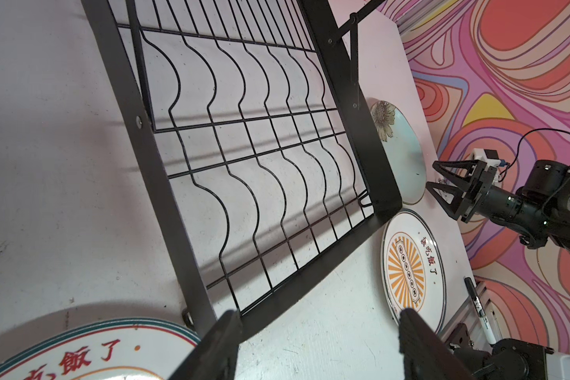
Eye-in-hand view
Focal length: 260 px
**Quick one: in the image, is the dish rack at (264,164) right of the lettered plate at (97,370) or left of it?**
right

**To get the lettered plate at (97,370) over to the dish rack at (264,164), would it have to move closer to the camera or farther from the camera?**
farther

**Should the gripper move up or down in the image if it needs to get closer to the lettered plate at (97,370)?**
down

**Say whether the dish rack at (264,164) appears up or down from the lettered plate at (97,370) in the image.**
up

